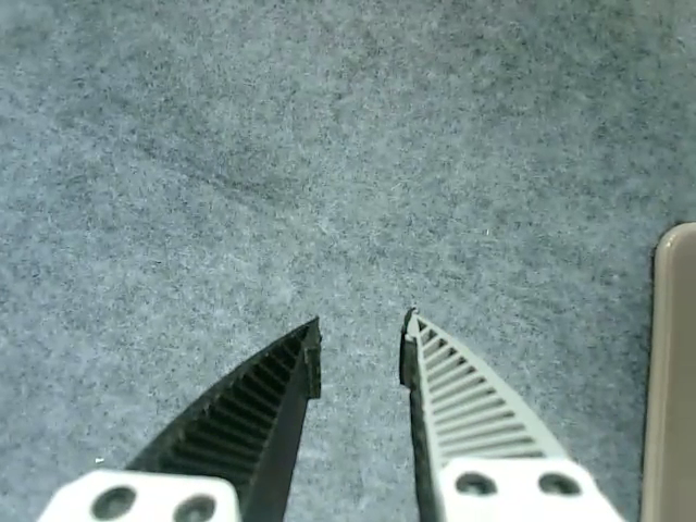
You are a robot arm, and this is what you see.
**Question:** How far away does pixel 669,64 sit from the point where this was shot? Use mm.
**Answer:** I'd say 222 millimetres.

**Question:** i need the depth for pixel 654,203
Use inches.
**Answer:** It's roughly 8.4 inches from the lens.

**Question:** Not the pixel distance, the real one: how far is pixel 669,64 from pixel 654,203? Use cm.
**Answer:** My estimate is 6.6 centimetres.

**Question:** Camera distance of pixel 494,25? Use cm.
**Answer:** That's 22.1 centimetres.

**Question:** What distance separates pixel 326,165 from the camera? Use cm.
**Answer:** It's roughly 21.1 centimetres from the lens.

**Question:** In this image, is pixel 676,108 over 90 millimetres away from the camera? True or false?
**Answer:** True

